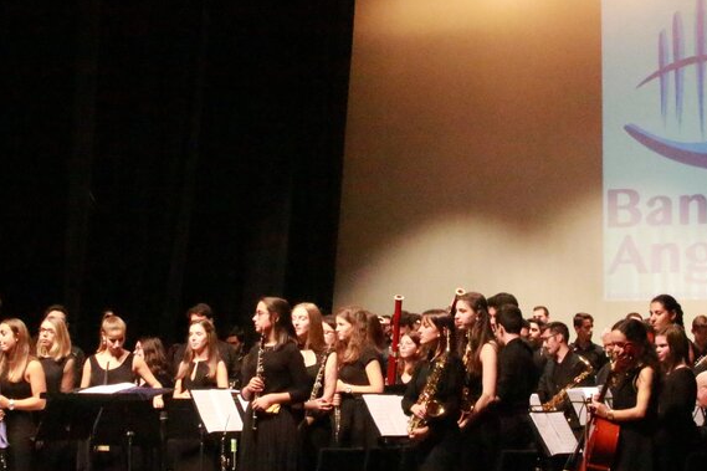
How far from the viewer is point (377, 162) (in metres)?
15.6

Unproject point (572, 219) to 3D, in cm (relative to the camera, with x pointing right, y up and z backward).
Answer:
(220, 16, -1434)

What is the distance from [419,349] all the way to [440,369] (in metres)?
1.59

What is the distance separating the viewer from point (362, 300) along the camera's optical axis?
1554 cm

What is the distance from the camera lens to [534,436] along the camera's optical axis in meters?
9.01

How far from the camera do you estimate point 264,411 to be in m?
8.41

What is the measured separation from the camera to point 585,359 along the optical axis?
1140 centimetres

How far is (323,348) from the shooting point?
356 inches

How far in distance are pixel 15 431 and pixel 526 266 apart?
703cm

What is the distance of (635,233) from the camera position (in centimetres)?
1390

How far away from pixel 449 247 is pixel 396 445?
6261mm

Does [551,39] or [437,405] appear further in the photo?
[551,39]

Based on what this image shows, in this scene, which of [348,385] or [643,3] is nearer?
[348,385]

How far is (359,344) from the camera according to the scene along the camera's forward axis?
362 inches

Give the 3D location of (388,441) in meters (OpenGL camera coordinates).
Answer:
(0.23, -1.37, -9.44)

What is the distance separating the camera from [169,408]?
9.31 meters

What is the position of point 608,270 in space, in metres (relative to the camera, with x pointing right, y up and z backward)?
(2.51, -0.34, -14.07)

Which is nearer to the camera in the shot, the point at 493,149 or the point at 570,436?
the point at 570,436

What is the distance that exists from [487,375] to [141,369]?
10.6 feet

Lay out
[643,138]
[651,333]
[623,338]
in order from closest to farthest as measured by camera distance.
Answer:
[623,338]
[651,333]
[643,138]

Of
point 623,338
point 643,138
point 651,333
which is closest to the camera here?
point 623,338

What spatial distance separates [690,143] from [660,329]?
5.87 m

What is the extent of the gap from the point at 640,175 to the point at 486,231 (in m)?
1.80
